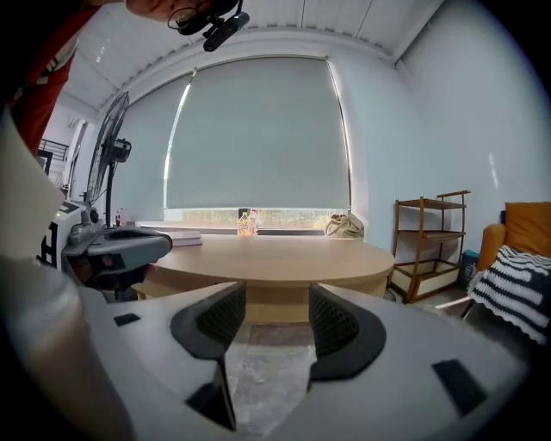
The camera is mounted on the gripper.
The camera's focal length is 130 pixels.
<question>is the surface at x=203, y=211 more distant from the lens than the surface at x=389, y=183</question>
<answer>Yep</answer>
<question>What's the range from the camera to the surface at x=342, y=272? Reply in plain English.</question>
<answer>From the look of it, the surface at x=342, y=272 is 9.9 inches from the camera.</answer>
<question>Compute the norm of the vector from the surface at x=262, y=126 to the surface at x=342, y=272. Reply in plain English.</question>
<answer>In the real scene, the surface at x=262, y=126 and the surface at x=342, y=272 are separated by 49.1 inches, point to point.</answer>
<question>depth of the surface at x=262, y=126
Reply in plain English.</question>
<answer>The camera's distance to the surface at x=262, y=126 comes out to 39.9 inches.</answer>
